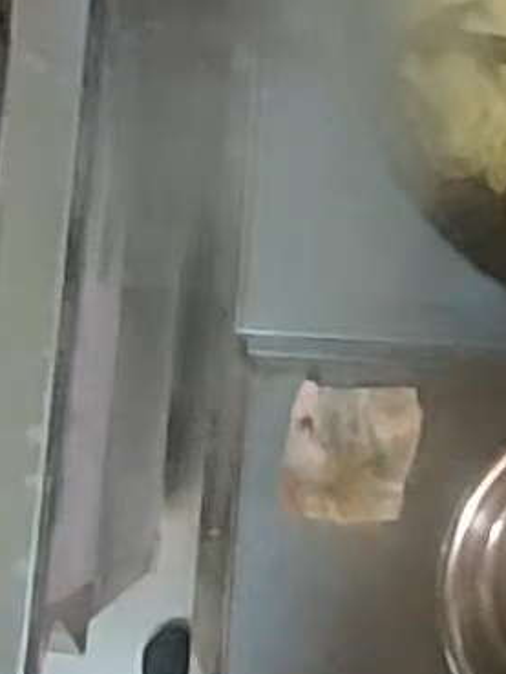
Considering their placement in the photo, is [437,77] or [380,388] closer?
[437,77]

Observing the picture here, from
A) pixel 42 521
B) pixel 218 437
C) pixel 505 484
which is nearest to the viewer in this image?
pixel 42 521

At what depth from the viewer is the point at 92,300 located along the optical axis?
0.776m

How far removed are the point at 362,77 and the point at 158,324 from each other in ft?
1.596

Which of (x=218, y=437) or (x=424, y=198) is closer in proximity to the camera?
(x=424, y=198)

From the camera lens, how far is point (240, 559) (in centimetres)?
85.9

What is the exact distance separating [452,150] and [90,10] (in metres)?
0.224

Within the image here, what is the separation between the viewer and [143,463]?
4.001 ft

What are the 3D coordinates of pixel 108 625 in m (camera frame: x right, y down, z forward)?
(-0.196, 0.391, 1.625)

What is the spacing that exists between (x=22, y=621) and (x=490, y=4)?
1.411ft

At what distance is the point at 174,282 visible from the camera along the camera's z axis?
126.5 cm

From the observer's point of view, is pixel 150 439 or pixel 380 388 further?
pixel 150 439

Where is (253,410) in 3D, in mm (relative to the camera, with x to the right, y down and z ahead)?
(0, 52, 865)

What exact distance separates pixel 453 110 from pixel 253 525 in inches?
12.62

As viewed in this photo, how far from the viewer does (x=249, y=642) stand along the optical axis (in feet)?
2.811

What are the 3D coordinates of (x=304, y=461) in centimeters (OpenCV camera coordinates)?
(3.6, 8.8, 85.9)

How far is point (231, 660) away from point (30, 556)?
23.1cm

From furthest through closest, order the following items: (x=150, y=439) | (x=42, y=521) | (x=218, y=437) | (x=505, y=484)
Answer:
(x=150, y=439), (x=218, y=437), (x=505, y=484), (x=42, y=521)

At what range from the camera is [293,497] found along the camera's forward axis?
2.824ft

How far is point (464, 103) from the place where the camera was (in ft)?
2.372

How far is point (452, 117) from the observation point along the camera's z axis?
0.723 m

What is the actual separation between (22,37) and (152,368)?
56.8cm

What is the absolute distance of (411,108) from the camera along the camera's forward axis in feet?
2.392
